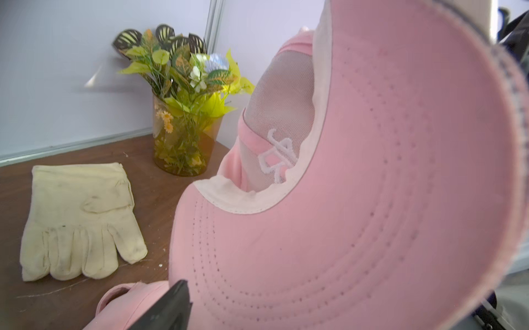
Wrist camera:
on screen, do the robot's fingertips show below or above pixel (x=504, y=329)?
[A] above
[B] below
[A] above
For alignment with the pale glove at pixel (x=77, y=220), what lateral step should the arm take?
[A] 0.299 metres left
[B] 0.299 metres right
[A] 0.299 metres left
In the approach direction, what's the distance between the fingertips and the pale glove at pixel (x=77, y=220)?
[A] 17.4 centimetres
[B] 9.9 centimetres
[A] 17.4 centimetres
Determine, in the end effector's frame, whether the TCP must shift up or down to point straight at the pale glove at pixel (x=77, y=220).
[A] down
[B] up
[A] down
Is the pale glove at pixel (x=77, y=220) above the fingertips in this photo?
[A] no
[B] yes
[B] yes
